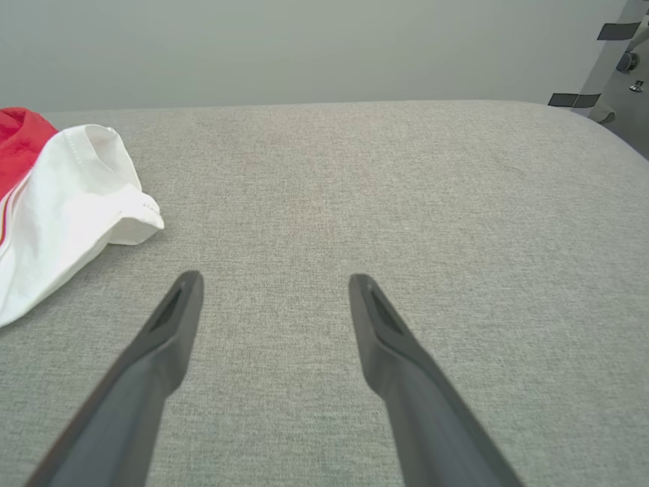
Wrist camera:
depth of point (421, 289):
21.3 centimetres
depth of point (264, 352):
17.6 centimetres
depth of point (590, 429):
17.2 centimetres
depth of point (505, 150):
32.8 centimetres
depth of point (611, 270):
24.0 centimetres
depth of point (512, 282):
22.4 centimetres
